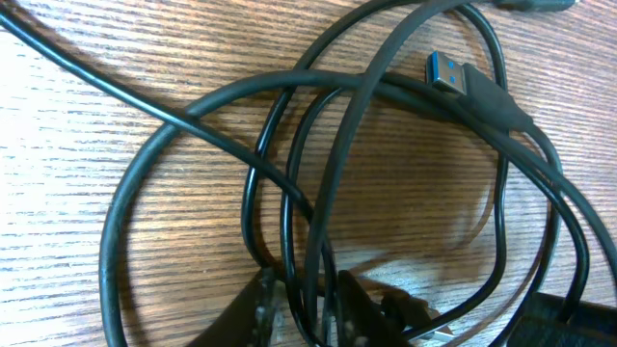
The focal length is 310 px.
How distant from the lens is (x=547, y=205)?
0.144m

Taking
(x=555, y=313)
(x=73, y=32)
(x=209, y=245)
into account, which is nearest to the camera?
(x=73, y=32)

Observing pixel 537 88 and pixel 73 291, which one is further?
pixel 537 88

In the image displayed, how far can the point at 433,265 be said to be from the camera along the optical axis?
0.126 meters

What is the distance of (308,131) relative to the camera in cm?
9.2

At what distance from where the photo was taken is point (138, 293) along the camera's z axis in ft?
0.283

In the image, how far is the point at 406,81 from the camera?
0.094 m

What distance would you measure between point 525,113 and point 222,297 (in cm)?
12.7

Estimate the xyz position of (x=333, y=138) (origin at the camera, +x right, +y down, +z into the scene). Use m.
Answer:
(0.007, -0.011, 0.097)

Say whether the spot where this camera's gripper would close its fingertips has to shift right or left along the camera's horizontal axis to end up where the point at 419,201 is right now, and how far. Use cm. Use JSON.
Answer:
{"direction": "right", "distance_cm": 4.2}

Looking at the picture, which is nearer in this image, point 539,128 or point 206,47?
point 206,47

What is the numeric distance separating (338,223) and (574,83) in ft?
0.395

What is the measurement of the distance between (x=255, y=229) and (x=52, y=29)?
2.69 inches

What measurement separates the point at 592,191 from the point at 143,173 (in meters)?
0.200

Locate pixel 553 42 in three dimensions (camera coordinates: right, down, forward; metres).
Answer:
(0.097, -0.052, 0.123)

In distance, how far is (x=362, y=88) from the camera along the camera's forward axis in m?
0.086

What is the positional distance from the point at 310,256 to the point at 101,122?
6.5cm

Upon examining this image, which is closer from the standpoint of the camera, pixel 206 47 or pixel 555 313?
pixel 206 47

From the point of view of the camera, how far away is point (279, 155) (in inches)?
3.64

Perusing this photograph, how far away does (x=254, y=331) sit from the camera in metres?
0.067

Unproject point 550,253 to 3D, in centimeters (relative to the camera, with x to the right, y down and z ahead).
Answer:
(11.7, 3.8, 15.0)

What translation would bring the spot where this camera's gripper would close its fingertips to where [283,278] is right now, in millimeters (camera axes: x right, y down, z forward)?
(-7, 0, 6)

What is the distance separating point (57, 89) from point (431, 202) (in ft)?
0.386

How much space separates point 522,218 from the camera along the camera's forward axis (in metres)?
0.140

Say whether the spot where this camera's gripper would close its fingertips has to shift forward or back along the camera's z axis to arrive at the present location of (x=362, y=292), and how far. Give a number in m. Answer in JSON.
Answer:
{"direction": "back", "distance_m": 0.018}

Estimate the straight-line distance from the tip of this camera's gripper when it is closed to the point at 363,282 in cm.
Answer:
2.9

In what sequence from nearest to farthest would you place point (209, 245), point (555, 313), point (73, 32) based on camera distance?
point (73, 32) → point (209, 245) → point (555, 313)
